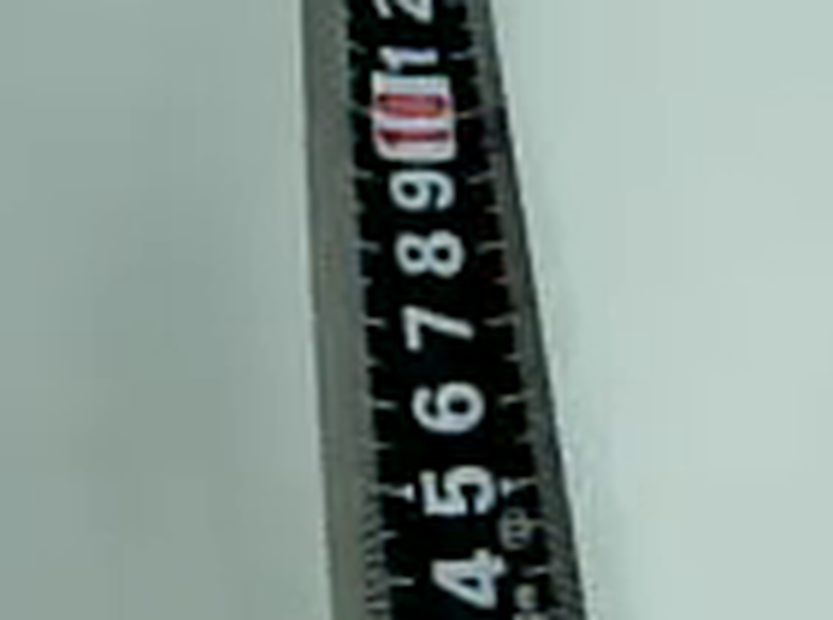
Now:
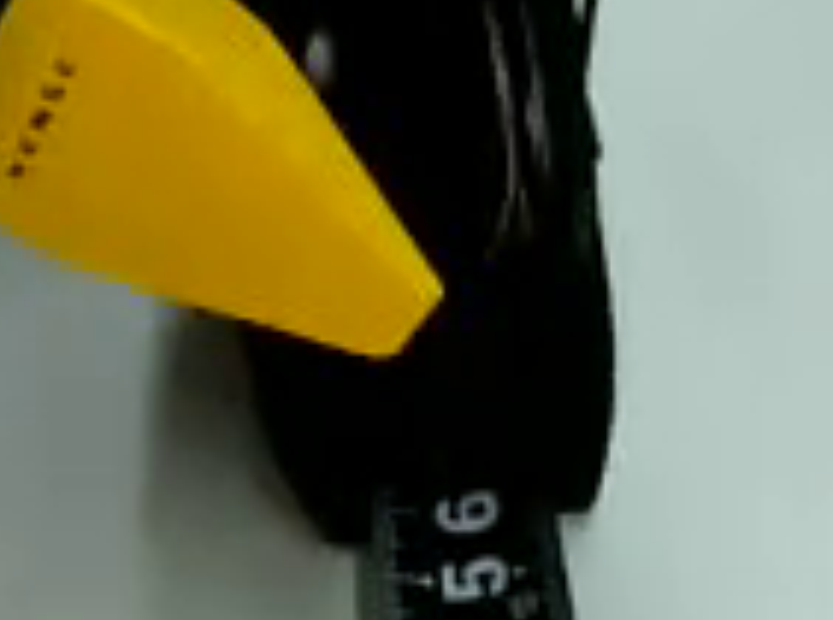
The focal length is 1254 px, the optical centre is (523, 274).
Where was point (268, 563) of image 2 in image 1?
out of view
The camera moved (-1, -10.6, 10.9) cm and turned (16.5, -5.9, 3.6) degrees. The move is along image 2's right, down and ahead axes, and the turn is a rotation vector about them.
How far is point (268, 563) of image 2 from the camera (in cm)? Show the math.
Same point in image 1: out of view, so can't triangulate
Estimated depth ≈ 16.7 cm
